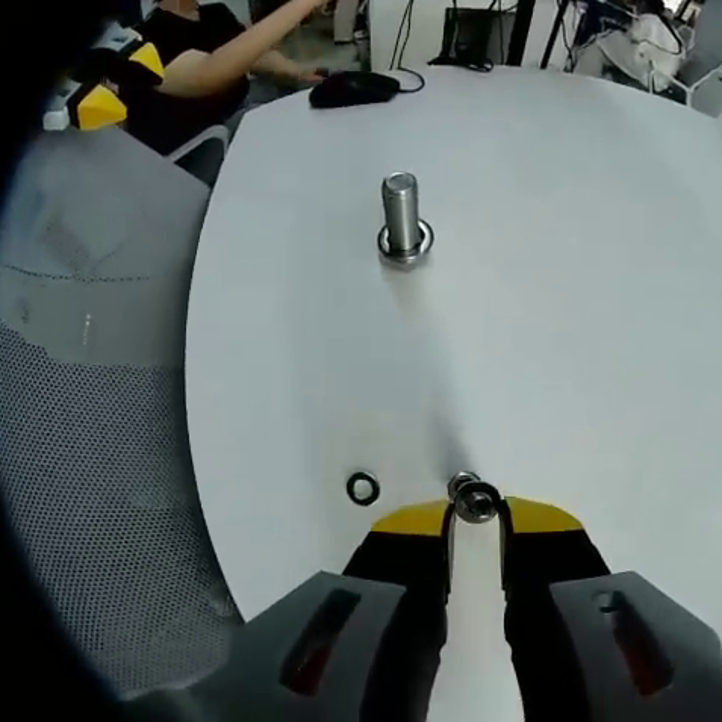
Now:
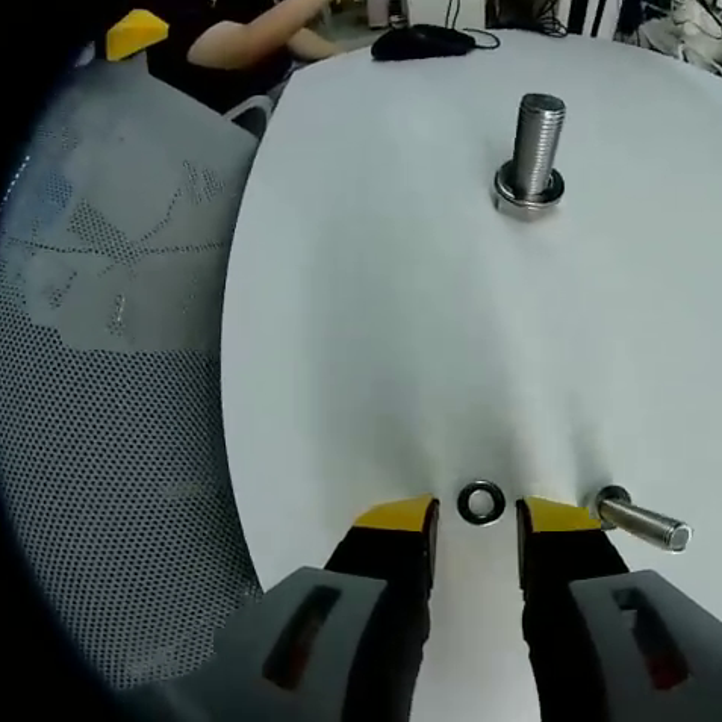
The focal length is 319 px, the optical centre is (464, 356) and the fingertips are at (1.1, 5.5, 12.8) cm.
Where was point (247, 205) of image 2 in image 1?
[202, 249]
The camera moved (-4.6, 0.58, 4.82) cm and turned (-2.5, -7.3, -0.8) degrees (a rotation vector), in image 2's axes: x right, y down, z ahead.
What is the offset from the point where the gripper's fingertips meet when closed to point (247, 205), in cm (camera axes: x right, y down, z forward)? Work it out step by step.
Same point in image 1: (202, 249)
Lens distortion: too large to triangulate
Estimated depth ≈ 17.4 cm
Right of the camera ≈ -16.0 cm
Down from the camera ≈ -11.1 cm
From the fingertips = (right, down, depth) - fingertips = (-16.0, -11.1, 17.4) - (1.1, 5.5, 12.8) = (-17.1, -16.6, 4.6) cm
Between the fingers? no
